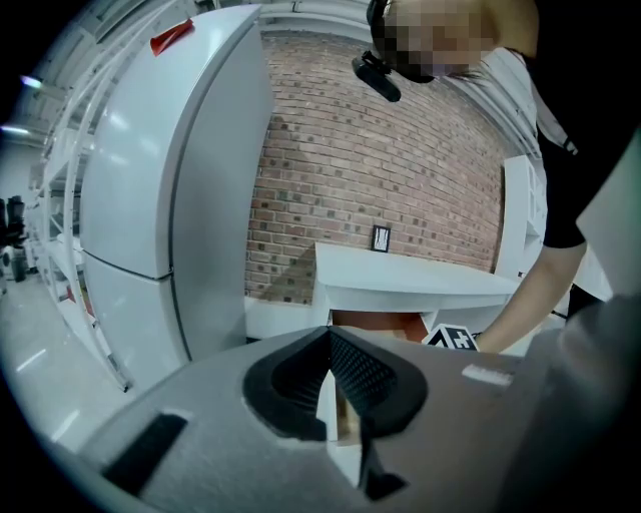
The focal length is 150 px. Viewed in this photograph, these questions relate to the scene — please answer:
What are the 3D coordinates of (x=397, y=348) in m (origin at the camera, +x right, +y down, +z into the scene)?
(0.038, 0.051, 0.068)

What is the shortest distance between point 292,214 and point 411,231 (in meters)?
0.74

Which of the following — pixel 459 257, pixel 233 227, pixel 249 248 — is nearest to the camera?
pixel 233 227

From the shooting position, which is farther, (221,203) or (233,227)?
(233,227)

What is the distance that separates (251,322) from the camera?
0.86 metres

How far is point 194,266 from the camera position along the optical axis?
0.35 meters

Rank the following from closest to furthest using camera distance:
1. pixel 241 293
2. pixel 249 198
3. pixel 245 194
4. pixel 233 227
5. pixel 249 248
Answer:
pixel 233 227 < pixel 245 194 < pixel 249 198 < pixel 241 293 < pixel 249 248

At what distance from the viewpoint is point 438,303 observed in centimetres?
34.2

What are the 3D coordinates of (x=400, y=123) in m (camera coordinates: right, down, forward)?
(0.503, -0.866, 0.765)

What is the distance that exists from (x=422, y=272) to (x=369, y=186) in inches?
22.91

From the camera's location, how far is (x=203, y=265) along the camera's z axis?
391mm

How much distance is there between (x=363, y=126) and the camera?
75.3cm

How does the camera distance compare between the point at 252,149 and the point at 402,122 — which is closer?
the point at 252,149

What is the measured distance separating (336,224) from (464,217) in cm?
105.4

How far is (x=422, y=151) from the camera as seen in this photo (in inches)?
32.03

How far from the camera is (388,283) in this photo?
29.1 centimetres

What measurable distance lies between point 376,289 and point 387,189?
0.78 m

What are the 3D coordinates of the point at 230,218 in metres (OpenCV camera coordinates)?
(-0.370, -0.134, 0.532)

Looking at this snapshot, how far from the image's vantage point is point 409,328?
0.43 m

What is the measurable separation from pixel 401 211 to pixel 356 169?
378 millimetres

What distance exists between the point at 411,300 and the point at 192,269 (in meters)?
0.58

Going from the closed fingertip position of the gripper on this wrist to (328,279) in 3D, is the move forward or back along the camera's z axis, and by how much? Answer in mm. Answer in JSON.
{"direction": "forward", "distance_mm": 149}

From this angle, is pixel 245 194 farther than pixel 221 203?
Yes

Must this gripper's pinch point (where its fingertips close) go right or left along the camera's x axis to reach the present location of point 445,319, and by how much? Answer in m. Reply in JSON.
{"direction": "right", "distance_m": 0.361}

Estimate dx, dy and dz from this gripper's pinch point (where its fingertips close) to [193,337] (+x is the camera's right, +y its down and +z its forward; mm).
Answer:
(-402, 201, 224)

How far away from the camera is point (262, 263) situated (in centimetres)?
83.4

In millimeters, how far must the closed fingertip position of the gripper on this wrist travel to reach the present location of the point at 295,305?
852
